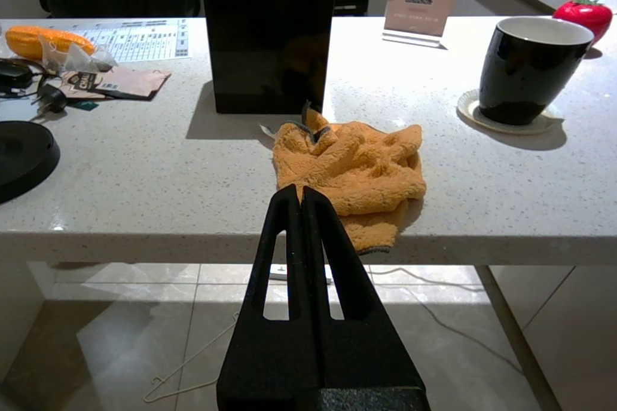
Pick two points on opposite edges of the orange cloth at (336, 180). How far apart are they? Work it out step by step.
Real size ≈ 13.7 cm
Edge pixels: (276, 172), (424, 194)
Size in the image = √((424 - 276)² + (194 - 172)²) = 150 px
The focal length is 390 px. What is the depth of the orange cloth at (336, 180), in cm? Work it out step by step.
Distance from the camera = focal length × real size / size in the image = 390 × 13.7 / 150 = 35.6 cm
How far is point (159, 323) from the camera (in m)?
1.330
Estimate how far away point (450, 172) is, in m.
0.398
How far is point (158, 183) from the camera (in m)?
0.385
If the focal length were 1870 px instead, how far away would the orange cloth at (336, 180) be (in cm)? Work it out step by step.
Distance from the camera = focal length × real size / size in the image = 1870 × 13.7 / 150 = 170.8 cm
